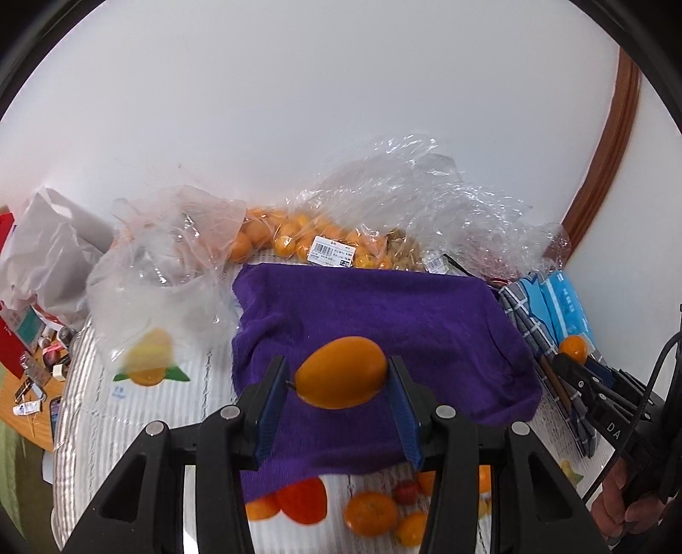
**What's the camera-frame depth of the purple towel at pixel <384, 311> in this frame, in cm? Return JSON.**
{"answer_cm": 32.3}

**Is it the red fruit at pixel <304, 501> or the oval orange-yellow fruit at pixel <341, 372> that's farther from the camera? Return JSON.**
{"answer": "red fruit"}

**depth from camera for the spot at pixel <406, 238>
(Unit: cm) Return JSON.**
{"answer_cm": 38.4}

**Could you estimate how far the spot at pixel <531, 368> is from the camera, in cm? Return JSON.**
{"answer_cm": 26.5}

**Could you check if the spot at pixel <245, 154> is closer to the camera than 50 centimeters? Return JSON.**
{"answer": true}

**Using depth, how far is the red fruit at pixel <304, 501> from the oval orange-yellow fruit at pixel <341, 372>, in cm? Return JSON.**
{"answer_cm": 15.1}

